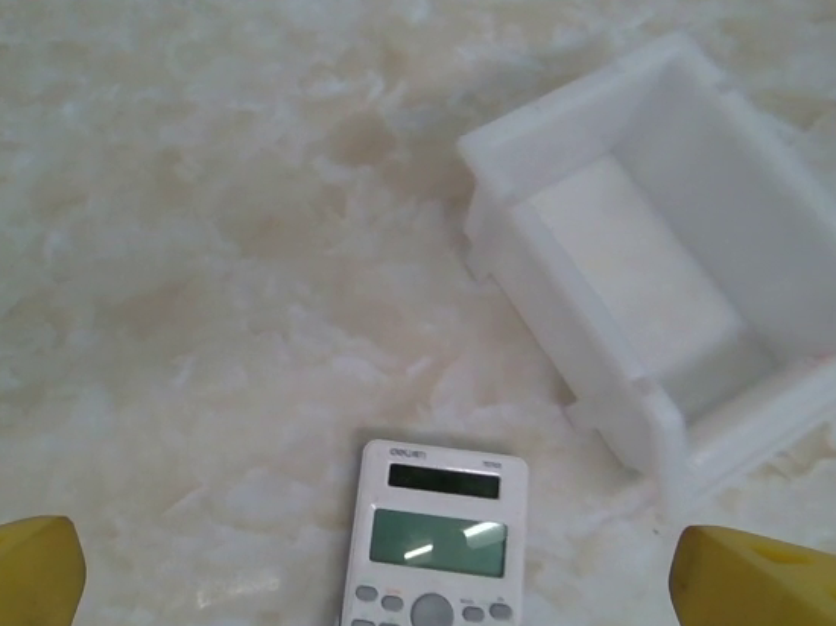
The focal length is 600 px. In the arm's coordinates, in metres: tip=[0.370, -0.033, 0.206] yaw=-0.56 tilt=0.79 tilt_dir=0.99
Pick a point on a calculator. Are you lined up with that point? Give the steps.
Calculator: at (433, 588)
Going straight down, the gripper lands at: (366, 545)
Offset right in the picture ~ 0.029 m
Offset up in the picture ~ -0.017 m
Picture right, in the arm's axes = (cos(yaw), sin(yaw)) = (cos(-0.56), sin(-0.56)) = (0.847, -0.531)
Picture up, in the arm's axes = (-sin(yaw), cos(yaw)) = (0.531, 0.847)
Move = offset right * picture right + offset up * picture up = 0.029 * (0.847, -0.531) + (-0.017) * (0.531, 0.847) = (0.016, -0.030) m
Goal = tip + move = (0.370, -0.033) + (0.016, -0.030) = (0.386, -0.063) m
Distance to move = sqrt(0.016**2 + (-0.030)**2) = 0.034 m
Lined up (within 0.02 m)? 0.034 >= 0.02, so no
